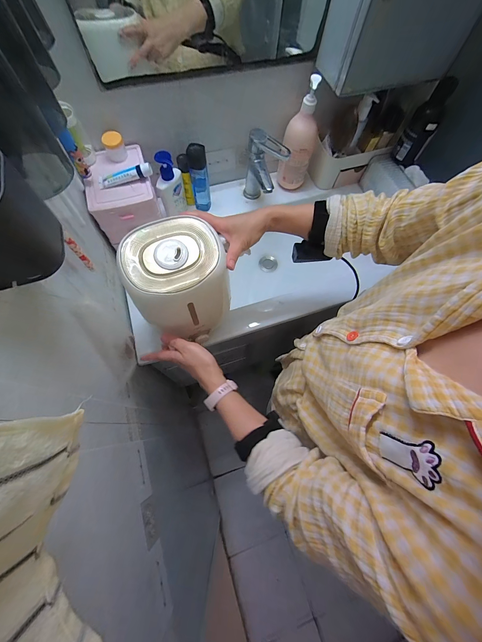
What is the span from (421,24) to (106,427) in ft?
3.265

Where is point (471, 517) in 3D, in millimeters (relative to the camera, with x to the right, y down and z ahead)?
(137, 117, 155)

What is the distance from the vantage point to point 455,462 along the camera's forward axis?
175mm

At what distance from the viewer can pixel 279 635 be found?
100.5 centimetres

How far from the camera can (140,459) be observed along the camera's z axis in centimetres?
43.9

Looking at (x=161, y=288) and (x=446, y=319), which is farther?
(x=161, y=288)

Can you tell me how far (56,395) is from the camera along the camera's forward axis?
26.2 cm

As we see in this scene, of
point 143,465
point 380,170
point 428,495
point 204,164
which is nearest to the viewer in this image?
point 428,495

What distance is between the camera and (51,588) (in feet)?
0.501

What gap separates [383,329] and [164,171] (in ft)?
1.908

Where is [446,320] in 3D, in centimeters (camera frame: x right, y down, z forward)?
(17.6, 0.0, 22.3)

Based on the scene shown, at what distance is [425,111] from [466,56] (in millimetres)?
127

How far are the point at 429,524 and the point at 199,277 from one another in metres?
0.353

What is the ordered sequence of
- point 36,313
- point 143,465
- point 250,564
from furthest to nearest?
point 250,564, point 143,465, point 36,313

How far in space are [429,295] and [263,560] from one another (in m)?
1.368

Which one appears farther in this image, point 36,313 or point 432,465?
point 36,313

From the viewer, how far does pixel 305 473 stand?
0.303 m

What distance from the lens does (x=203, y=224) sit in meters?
0.416

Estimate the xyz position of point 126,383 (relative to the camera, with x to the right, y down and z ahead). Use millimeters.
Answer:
(-212, 116, 482)

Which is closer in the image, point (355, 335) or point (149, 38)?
point (355, 335)

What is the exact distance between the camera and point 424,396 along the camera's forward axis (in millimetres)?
197

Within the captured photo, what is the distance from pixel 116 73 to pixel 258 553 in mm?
1761

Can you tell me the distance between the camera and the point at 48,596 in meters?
0.148
